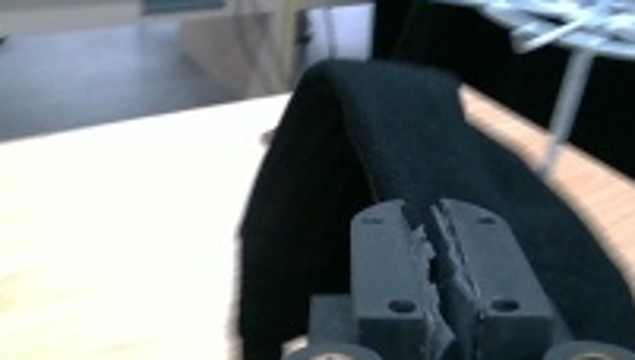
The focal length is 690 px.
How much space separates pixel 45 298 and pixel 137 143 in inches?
7.67

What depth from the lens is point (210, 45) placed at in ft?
6.778

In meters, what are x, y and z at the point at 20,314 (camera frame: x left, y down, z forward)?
(0.167, 0.076, 0.390)

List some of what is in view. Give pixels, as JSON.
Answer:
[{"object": "black cloth", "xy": [377, 159]}]

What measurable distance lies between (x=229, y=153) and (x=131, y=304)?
196 mm

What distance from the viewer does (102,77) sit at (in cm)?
207.5

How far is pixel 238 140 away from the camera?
1.945 ft

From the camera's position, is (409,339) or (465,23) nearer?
(409,339)

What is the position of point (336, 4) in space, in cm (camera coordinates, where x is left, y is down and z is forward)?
(-5.3, -46.4, 185.7)

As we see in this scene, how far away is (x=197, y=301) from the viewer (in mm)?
414

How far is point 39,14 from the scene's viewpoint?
1471mm

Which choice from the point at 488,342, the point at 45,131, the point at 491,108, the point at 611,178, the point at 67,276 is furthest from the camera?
the point at 45,131

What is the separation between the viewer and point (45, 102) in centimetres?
188.7

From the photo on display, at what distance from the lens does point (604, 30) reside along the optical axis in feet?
0.951

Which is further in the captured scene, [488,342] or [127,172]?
[127,172]

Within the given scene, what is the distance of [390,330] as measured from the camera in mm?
78

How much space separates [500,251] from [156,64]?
2.193 meters

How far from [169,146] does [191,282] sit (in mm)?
176
